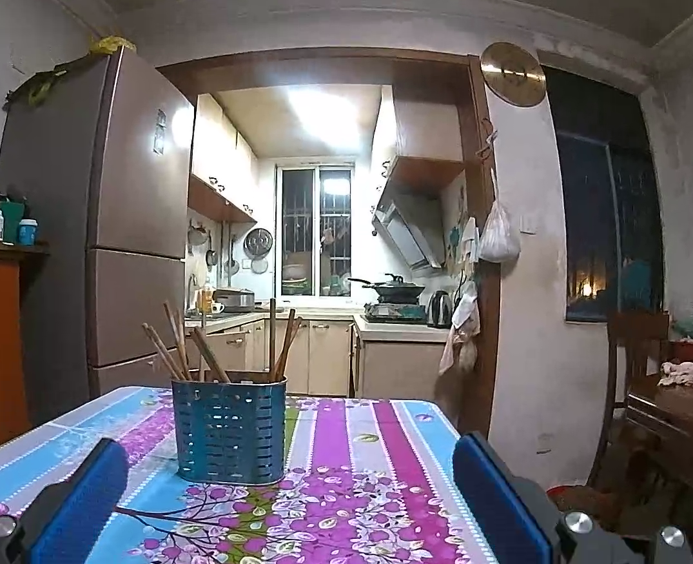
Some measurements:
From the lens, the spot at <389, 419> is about 0.756 meters away.
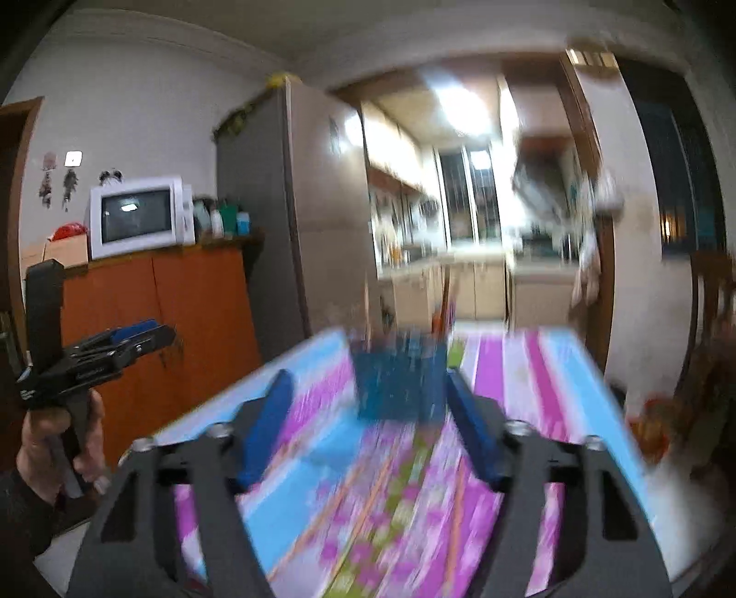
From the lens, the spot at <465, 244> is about 3.525 meters away.
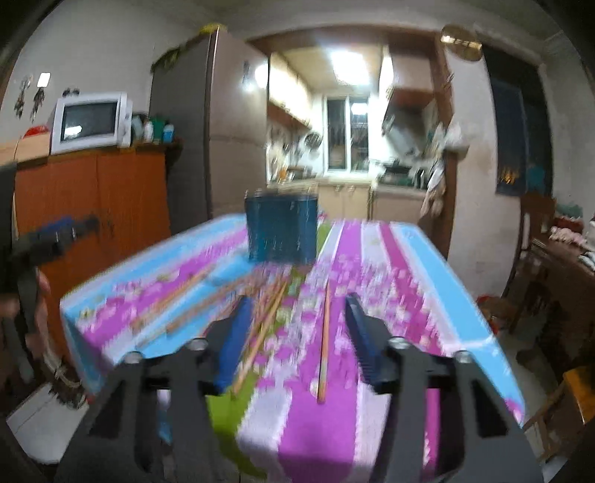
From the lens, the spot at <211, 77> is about 0.845 meters away.
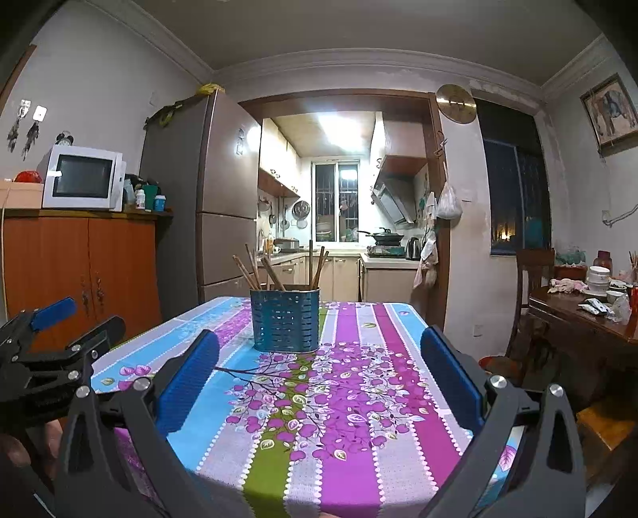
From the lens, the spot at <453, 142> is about 1.429 meters away.
